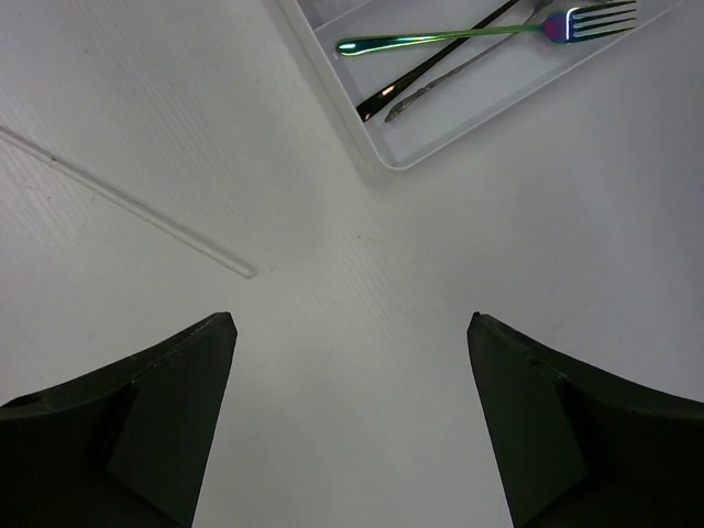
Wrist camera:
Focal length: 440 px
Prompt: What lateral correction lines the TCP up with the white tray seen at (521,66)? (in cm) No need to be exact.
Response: Right by 13 cm

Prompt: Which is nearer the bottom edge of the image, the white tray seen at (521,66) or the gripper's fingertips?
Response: The gripper's fingertips

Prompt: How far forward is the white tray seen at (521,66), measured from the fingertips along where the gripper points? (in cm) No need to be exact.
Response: About 24 cm

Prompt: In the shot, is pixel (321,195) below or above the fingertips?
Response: Above

